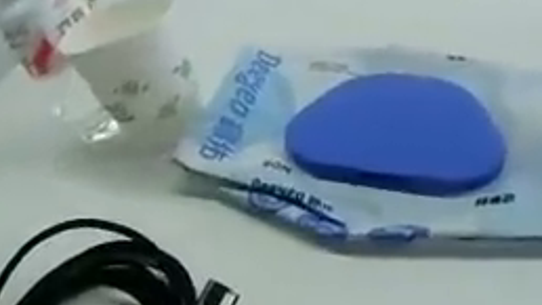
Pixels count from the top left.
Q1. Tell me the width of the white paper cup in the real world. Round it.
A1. 0.06 m.

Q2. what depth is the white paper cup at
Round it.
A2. 0.23 m.

